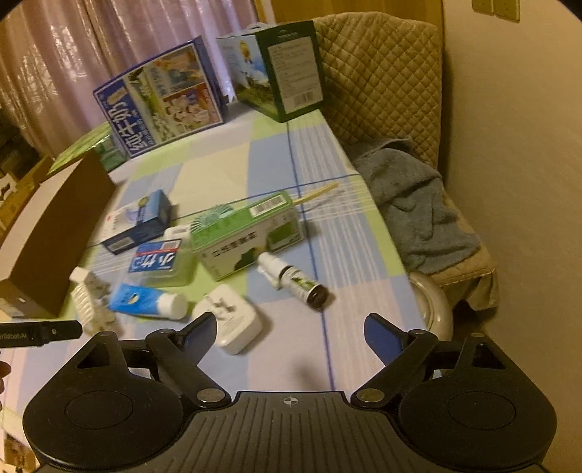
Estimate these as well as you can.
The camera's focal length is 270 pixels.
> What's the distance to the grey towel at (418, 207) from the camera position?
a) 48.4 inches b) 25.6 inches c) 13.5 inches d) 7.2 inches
b) 25.6 inches
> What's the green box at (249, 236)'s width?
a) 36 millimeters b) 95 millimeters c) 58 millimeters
c) 58 millimeters
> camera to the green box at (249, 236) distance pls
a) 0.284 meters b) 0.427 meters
a) 0.284 meters
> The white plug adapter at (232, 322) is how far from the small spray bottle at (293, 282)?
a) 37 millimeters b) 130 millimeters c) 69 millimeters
c) 69 millimeters
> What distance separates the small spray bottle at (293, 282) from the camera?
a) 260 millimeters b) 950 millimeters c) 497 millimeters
a) 260 millimeters
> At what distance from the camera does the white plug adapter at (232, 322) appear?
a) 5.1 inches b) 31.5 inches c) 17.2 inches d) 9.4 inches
d) 9.4 inches
